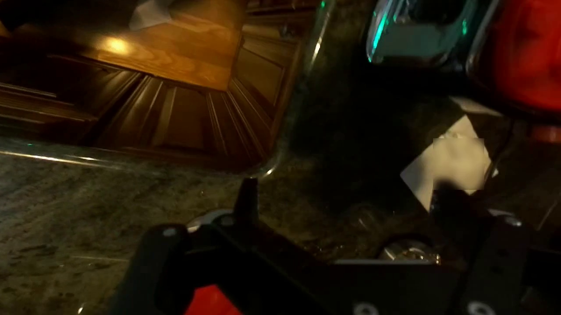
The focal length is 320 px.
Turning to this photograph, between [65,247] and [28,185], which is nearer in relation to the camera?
[28,185]

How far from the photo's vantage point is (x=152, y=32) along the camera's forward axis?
48.27 inches

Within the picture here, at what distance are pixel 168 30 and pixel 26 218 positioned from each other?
3.289ft

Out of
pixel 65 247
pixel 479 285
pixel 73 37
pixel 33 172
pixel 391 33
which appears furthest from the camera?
pixel 73 37

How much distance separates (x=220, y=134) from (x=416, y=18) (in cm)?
47.8

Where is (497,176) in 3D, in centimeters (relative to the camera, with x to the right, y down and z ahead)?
(41.1, 3.5, 61.6)

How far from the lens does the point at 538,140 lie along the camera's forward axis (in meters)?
0.590

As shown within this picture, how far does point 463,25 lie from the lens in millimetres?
283

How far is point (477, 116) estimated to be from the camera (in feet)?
1.791

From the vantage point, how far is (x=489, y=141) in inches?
22.63

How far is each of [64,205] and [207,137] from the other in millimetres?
301

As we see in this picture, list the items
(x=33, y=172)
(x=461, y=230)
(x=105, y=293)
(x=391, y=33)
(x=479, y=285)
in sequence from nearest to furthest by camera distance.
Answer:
1. (x=479, y=285)
2. (x=461, y=230)
3. (x=391, y=33)
4. (x=33, y=172)
5. (x=105, y=293)

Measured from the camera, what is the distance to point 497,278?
0.264 feet

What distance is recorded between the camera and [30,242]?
1.429ft

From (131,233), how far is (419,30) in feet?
1.491

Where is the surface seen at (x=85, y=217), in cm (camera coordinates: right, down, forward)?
(-27.0, 8.1, 44.1)

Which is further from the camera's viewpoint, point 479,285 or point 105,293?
point 105,293

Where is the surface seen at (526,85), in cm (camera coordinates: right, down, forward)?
(22.3, -6.7, 29.5)

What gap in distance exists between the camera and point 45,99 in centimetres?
62.4

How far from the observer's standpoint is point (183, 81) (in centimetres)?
131.8

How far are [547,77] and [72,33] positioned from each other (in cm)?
137.0

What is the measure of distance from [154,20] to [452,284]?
136.4 cm

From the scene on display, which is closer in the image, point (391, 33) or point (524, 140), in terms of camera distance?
point (391, 33)
